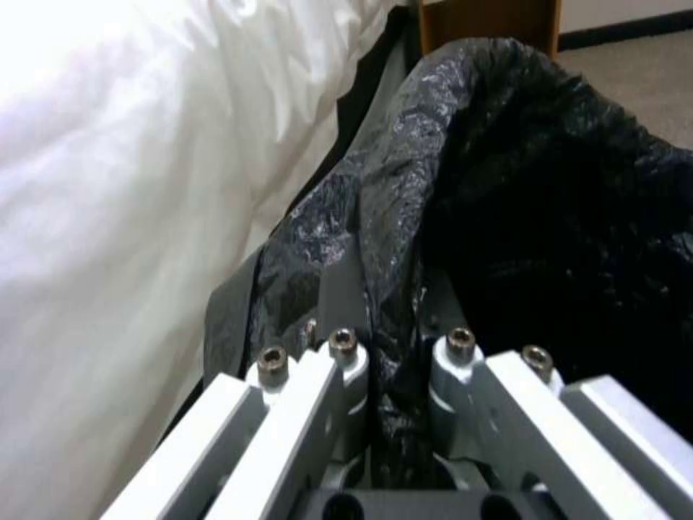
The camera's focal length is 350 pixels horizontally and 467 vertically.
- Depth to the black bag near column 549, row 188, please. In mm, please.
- 168 millimeters
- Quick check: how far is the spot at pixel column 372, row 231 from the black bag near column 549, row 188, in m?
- 0.105 meters
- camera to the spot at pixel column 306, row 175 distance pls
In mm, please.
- 520 millimeters
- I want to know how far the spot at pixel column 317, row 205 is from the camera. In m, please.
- 0.158 meters
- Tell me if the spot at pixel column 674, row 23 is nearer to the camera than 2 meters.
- yep
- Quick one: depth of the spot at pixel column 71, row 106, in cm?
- 24.7 centimeters
